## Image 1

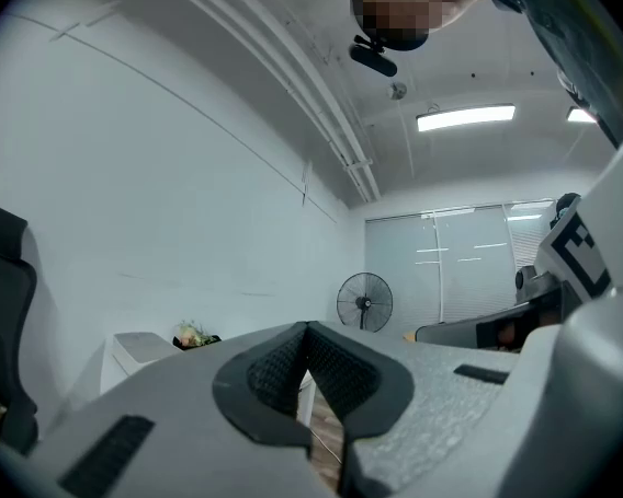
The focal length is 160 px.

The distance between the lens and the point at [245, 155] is 115 centimetres.
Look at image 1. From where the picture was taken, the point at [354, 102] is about 198 centimetres away.
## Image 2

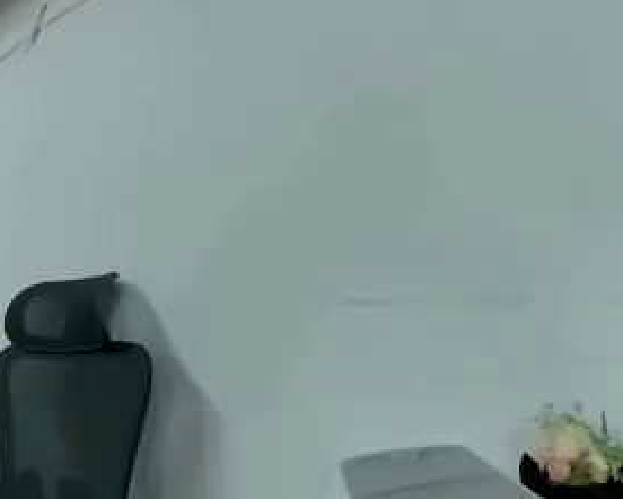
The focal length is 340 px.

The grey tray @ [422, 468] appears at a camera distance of 35 centimetres.
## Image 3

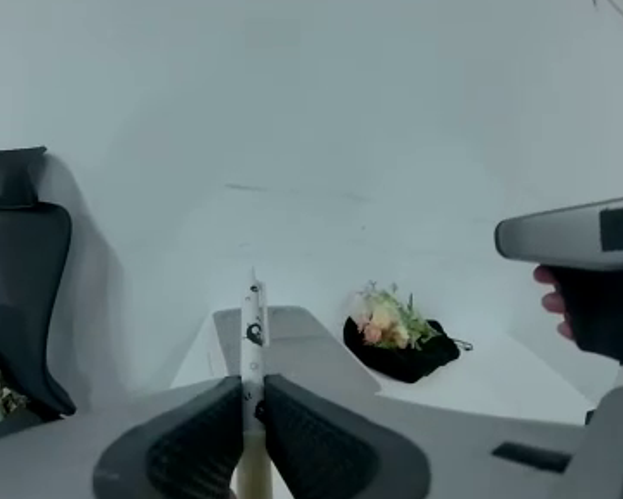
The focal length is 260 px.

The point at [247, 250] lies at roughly 60 centimetres from the camera.
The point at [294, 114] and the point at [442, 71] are 39 centimetres apart.
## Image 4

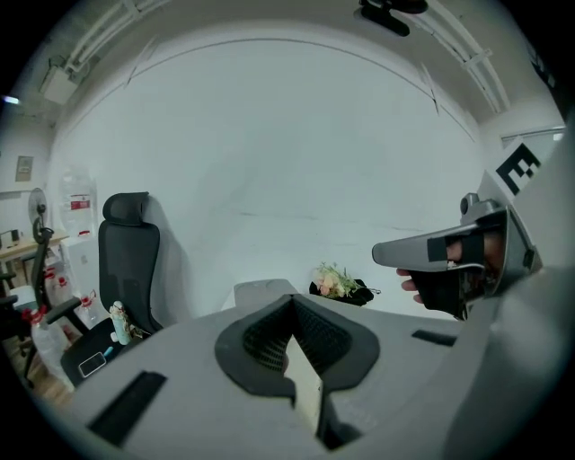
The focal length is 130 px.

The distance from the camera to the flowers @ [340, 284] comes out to 51 centimetres.
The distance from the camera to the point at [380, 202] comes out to 59 centimetres.
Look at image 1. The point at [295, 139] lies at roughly 177 centimetres from the camera.
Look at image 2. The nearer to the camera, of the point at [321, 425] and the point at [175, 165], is the point at [321, 425].
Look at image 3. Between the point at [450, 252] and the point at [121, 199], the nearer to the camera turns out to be the point at [121, 199].
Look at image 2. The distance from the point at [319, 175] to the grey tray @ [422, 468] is 54 centimetres.
